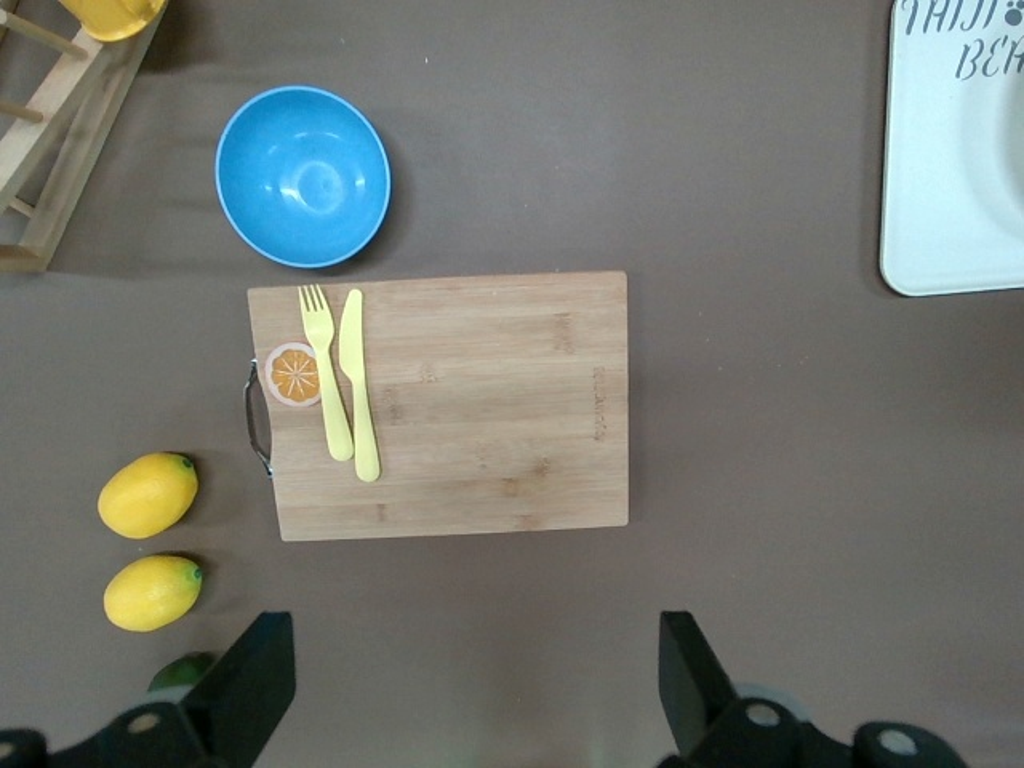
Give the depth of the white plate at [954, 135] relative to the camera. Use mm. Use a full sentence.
The white plate at [954, 135] lies at roughly 530 mm from the camera.
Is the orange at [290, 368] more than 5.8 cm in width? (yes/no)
No
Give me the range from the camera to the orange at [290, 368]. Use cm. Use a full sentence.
The camera sees the orange at [290, 368] at a depth of 54.3 cm.
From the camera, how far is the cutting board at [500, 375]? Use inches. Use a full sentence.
The cutting board at [500, 375] appears at a camera distance of 21.7 in.
